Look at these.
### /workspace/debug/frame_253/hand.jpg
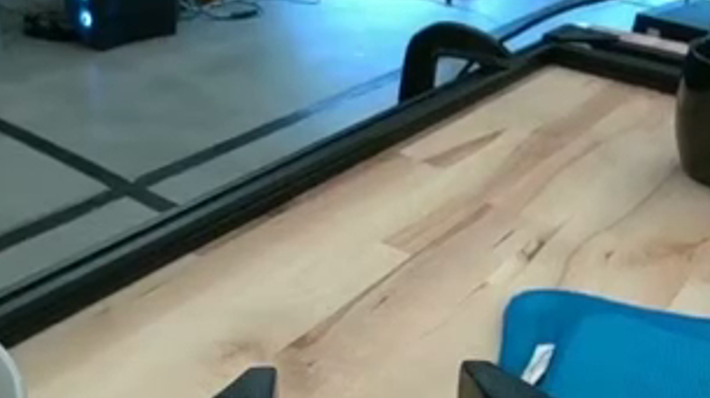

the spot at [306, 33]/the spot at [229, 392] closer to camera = spot at [229, 392]
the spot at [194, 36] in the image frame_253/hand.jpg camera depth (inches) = 151.5
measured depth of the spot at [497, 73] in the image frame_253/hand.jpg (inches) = 28.7
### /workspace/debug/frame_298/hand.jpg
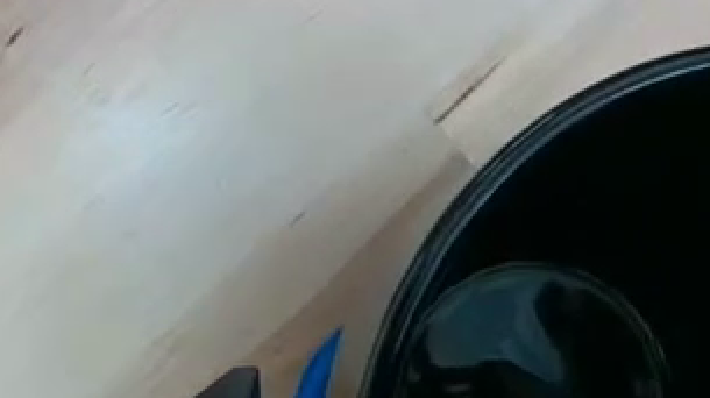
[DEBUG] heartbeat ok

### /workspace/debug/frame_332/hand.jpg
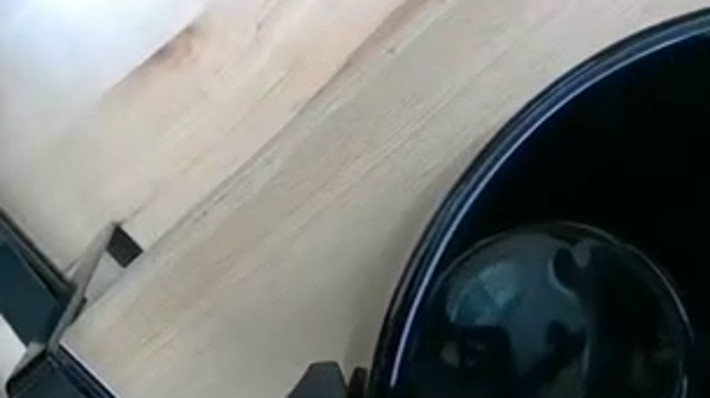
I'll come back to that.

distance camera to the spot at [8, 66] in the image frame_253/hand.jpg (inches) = 128.6
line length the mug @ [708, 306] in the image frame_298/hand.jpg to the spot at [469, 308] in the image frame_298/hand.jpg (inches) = 2.0
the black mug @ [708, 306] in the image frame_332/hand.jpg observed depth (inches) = 6.4
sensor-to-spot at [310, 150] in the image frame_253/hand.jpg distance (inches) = 21.3
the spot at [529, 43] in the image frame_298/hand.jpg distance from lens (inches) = 7.3
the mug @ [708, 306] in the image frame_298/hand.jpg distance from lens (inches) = 6.5
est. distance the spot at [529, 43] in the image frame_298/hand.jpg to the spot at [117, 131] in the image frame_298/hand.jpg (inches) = 3.9
